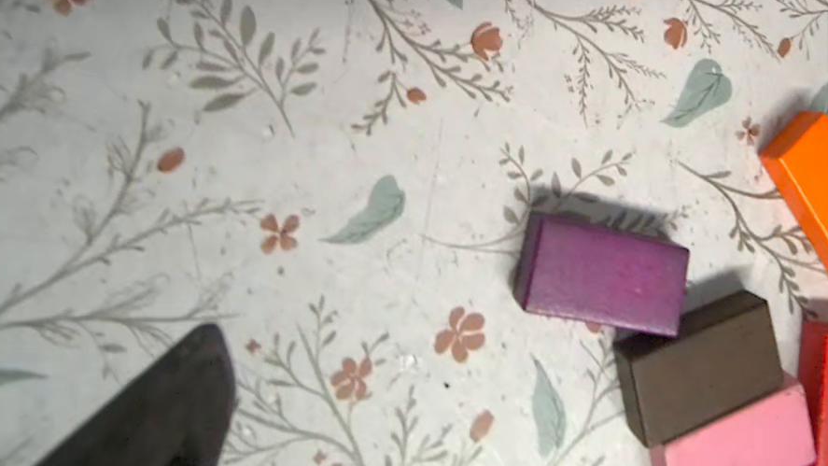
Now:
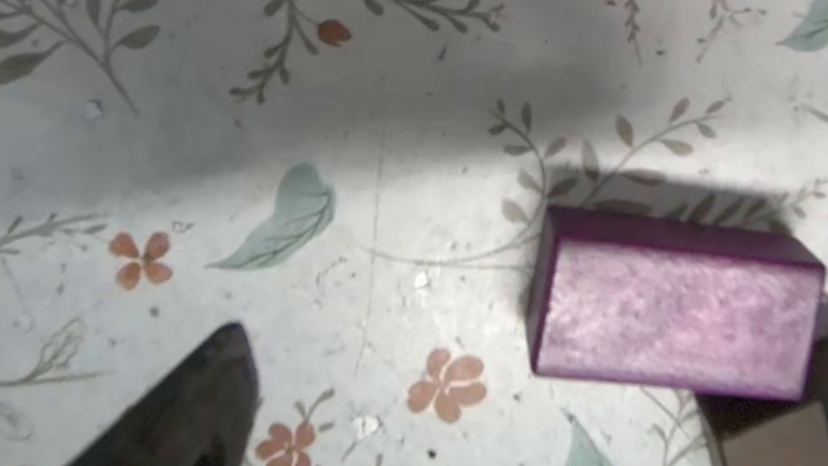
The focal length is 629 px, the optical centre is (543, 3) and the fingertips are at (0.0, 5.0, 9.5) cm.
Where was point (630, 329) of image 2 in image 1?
[580, 283]
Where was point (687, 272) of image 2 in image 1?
[612, 249]
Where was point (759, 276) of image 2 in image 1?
[652, 254]
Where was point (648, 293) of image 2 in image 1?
[589, 263]
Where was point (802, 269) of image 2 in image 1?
[676, 250]
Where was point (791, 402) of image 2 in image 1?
[671, 338]
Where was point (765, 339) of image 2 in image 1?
[656, 294]
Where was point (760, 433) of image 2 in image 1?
[654, 357]
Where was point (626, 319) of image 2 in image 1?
[578, 277]
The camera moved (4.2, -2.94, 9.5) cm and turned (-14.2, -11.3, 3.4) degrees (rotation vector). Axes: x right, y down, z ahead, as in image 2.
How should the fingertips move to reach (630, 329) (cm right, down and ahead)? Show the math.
In image 1: (580, 283)
Lens distortion: small
Without the rotation = (580, 283) rotated by (14.2, 11.3, -3.4) degrees = (712, 111)
Parallax in y = 111 - 329 = -218 px
Pixels from centre = 111 - 3 = 108 px
Depth = (focal length * move down - pixels from centre * move ahead) / parallax = (629 * (-2.94) - 108 * 9.5) / (-218) = (-1849.26 - 1026) / (-218) = -2875.26 / (-218) = 13.2 cm
Right of the camera ~ 1.8 cm
Down from the camera ~ 6.4 cm
From the fingertips = (right, down, depth) - fingertips = (1.8, 6.4, 13.2) - (0.0, 5.0, 9.5) = (1.8, 1.4, 3.7) cm
Between the fingers? no
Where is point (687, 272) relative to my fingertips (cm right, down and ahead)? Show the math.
In image 1: (612, 249)
Lens distortion: small
Without the rotation = (612, 249) rotated by (14.2, 11.3, -3.4) degrees = (744, 80)
Parallax in y = 80 - 272 = -192 px
Pixels from centre = 80 - 3 = 77 px
Depth = (focal length * move down - pixels from centre * move ahead) / parallax = (629 * (-2.94) - 77 * 9.5) / (-192) = (-1849.26 - 731.5) / (-192) = -2580.76 / (-192) = 13.4 cm
Right of the camera ~ 3.1 cm
Down from the camera ~ 5.4 cm
From the fingertips = (right, down, depth) - fingertips = (3.1, 5.4, 13.4) - (0.0, 5.0, 9.5) = (3.1, 0.4, 3.9) cm
Between the fingers? no
